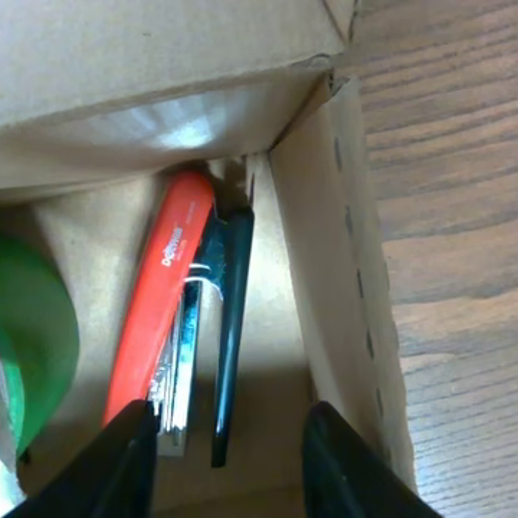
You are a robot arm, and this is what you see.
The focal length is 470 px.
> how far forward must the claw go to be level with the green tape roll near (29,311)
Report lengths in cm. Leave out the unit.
5.1
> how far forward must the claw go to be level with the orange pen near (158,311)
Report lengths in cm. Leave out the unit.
5.4
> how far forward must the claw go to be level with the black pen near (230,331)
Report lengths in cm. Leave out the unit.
6.4
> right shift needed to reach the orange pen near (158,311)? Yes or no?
no
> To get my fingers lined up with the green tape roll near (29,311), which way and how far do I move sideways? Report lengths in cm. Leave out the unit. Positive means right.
-6.0
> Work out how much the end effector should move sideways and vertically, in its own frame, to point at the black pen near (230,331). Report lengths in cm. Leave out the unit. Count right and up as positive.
0.2, -2.1
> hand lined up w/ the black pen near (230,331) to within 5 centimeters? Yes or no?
yes
